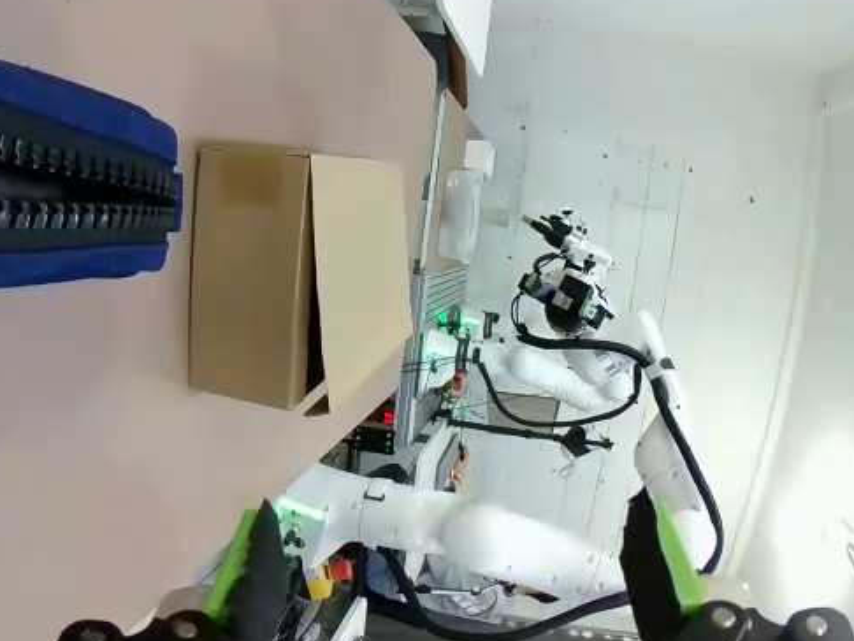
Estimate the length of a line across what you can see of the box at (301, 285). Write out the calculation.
Actual span ≈ 18.2 cm
Edges: (297, 406), (306, 151)
Span in the image = √((306 − 297)² + (406 − 151)²) = 255 px
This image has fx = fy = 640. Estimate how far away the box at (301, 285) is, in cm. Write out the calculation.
Depth = focal length × actual span ÷ span in the image = 640 × 18.2 ÷ 255 = 45.7 cm
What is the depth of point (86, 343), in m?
0.34
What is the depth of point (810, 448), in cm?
278.4
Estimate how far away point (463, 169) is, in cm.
211.3
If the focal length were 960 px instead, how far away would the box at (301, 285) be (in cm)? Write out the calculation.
Depth = focal length × actual span ÷ span in the image = 960 × 18.2 ÷ 255 = 68.5 cm
